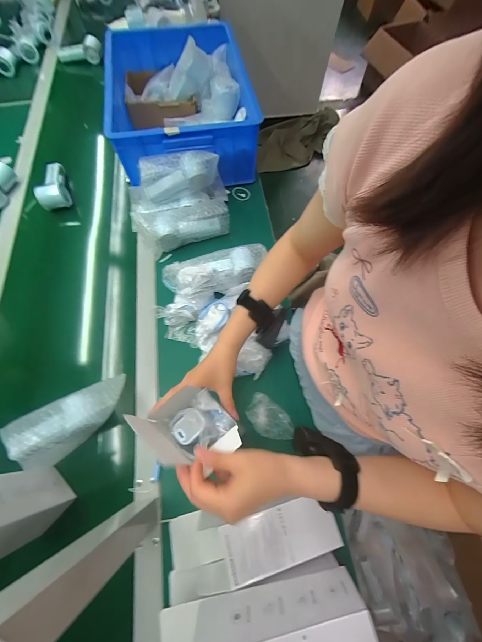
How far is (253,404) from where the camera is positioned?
48.1 cm

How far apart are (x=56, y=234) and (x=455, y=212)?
0.952m

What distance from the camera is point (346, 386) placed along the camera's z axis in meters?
0.291

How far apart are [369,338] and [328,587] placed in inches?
12.55

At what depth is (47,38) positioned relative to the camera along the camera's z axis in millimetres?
893

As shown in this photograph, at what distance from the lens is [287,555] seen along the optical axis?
354 millimetres

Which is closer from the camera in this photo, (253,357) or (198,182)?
(253,357)

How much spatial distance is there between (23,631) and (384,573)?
111.8 centimetres

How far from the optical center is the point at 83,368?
3.019 feet

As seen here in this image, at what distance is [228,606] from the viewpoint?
318mm

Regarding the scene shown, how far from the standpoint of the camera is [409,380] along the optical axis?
0.190 meters

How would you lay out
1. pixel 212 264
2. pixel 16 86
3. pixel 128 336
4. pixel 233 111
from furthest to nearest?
pixel 16 86
pixel 233 111
pixel 128 336
pixel 212 264

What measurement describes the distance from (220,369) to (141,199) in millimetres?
504

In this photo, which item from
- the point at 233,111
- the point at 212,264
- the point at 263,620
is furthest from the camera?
the point at 233,111

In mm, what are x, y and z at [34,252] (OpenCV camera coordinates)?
(-623, -206, 779)

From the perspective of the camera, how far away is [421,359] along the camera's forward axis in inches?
7.05

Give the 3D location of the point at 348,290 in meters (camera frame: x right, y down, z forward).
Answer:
(0.096, -0.027, 0.230)

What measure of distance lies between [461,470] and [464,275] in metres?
0.129

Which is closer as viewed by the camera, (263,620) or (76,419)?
(263,620)

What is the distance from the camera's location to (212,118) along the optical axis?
0.739 m

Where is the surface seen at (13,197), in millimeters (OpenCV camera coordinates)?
(-612, -331, 692)

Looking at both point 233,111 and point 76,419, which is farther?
point 233,111

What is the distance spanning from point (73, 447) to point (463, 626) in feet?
4.183
